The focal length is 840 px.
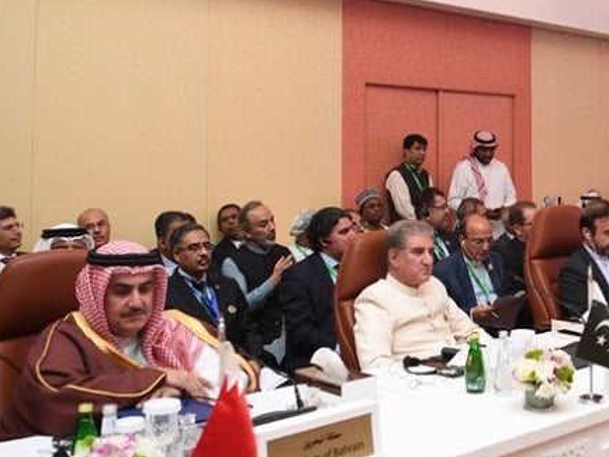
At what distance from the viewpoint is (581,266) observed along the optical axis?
4199 millimetres

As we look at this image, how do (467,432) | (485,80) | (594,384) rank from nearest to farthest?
(467,432)
(594,384)
(485,80)

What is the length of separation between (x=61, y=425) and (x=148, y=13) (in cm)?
411

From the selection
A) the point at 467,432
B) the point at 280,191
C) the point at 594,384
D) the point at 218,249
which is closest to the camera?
the point at 467,432

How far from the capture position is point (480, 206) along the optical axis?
6108mm

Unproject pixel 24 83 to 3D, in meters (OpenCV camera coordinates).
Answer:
(-1.73, -0.90, 5.40)

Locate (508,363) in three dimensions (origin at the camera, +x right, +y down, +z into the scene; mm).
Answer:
(577, 383, 2348)

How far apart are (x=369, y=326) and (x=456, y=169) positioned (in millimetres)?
4339

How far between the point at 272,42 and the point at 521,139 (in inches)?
117

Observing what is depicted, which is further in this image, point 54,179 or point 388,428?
point 54,179

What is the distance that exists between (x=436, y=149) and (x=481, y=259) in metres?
3.06

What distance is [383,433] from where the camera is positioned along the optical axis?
2021 mm

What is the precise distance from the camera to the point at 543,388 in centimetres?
210

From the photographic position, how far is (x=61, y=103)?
551 centimetres

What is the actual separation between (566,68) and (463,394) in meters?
6.91

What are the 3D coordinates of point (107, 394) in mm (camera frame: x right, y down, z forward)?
(-508, 430, 2220)

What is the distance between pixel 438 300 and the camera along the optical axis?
3515 mm

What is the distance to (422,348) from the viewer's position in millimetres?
3359

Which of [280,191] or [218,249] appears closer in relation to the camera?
[218,249]

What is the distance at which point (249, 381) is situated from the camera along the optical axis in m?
2.73

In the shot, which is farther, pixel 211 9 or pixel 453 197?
pixel 453 197

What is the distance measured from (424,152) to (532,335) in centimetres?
454

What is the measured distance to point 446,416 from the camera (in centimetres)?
215
